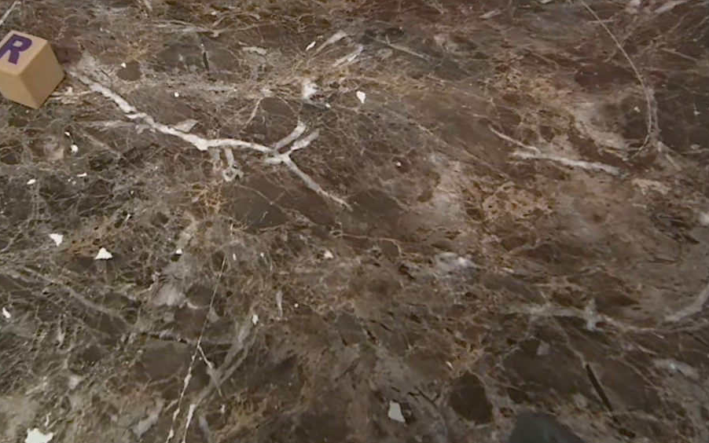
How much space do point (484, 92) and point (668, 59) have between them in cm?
10.6

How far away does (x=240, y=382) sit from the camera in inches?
9.05

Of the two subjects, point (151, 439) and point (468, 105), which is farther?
point (468, 105)

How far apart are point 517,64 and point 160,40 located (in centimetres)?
22.1

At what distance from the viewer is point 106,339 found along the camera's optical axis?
23.1 centimetres

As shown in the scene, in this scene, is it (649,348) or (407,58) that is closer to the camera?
(649,348)

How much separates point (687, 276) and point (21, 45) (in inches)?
14.07

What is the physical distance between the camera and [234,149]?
0.284 meters

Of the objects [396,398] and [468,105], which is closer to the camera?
[396,398]

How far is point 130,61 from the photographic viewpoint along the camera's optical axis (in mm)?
310

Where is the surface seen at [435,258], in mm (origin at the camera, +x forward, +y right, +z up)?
(265, 35, -14)

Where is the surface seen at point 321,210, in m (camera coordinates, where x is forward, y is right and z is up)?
(0.271, -0.018, 0.006)

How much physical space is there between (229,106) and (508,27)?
178 mm

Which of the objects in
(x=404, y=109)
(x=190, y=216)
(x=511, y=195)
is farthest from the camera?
(x=404, y=109)

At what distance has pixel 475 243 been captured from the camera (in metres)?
0.271

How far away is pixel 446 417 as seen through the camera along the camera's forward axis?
0.765 ft

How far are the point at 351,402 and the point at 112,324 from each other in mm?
111

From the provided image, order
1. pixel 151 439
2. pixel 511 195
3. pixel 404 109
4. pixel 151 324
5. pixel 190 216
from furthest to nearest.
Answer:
1. pixel 404 109
2. pixel 511 195
3. pixel 190 216
4. pixel 151 324
5. pixel 151 439

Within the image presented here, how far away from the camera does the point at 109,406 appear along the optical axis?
0.219 meters

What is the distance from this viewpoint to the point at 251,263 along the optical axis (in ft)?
0.835

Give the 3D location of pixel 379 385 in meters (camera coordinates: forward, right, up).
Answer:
(0.236, 0.007, -0.062)

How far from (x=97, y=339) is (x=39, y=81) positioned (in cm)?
15.6

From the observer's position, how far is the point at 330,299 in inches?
9.85
